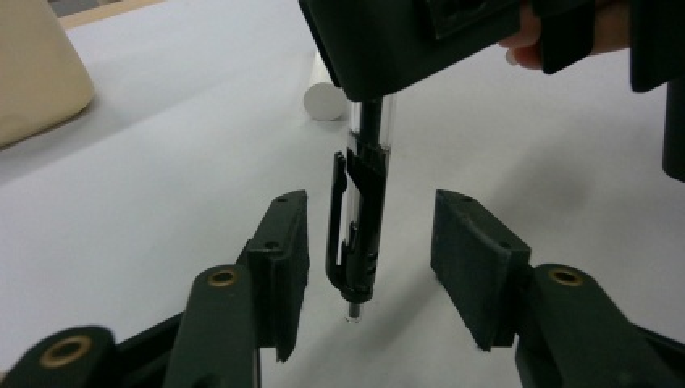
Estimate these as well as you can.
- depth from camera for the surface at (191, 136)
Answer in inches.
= 8.5
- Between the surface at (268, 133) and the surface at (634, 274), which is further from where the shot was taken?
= surface at (268, 133)
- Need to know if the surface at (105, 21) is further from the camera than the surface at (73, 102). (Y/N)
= Y
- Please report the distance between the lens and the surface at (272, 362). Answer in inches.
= 5.1
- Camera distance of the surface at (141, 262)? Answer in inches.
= 6.2
